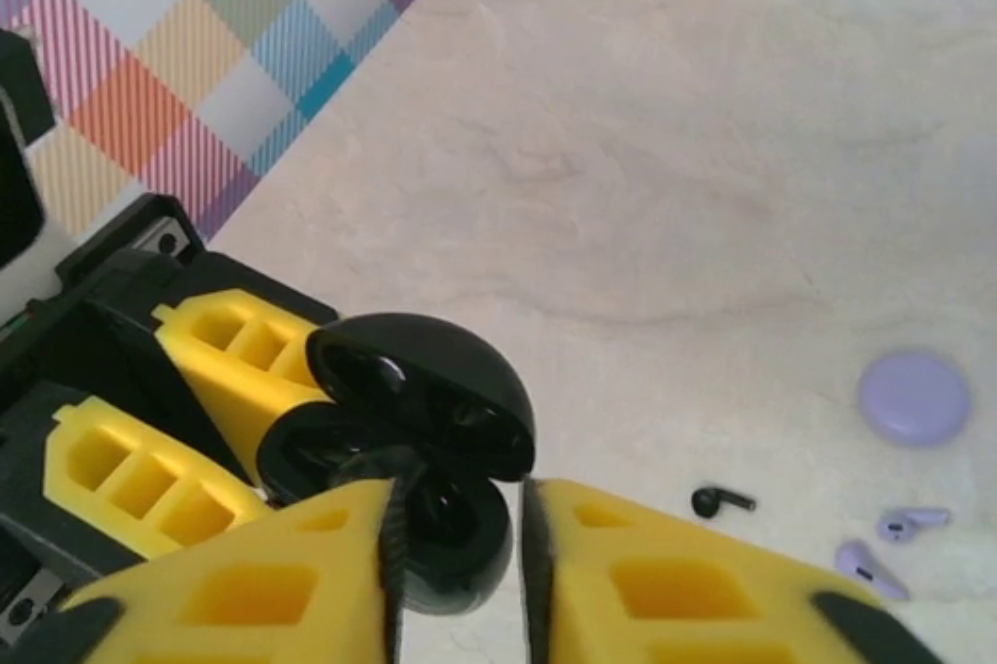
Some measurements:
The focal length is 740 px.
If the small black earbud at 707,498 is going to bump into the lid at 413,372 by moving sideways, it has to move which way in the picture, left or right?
Left.
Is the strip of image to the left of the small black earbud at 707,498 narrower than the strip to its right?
No.
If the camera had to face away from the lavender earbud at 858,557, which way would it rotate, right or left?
Left.
